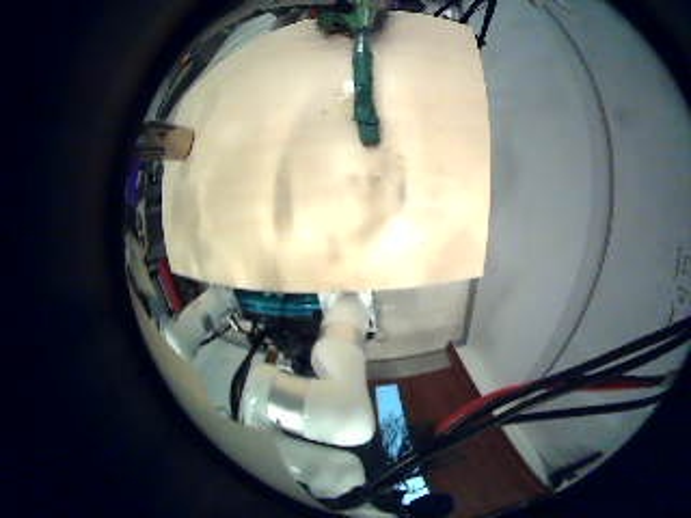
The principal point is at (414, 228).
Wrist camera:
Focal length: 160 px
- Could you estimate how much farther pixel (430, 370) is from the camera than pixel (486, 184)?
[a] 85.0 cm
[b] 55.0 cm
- [a] 85.0 cm
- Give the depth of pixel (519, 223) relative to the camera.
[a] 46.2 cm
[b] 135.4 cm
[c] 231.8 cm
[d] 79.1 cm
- [d] 79.1 cm
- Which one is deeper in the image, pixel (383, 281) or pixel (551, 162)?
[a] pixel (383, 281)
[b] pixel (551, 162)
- [b] pixel (551, 162)
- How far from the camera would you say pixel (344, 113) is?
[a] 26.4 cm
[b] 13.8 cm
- [a] 26.4 cm
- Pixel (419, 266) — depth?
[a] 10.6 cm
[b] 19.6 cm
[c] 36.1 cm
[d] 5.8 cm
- [c] 36.1 cm
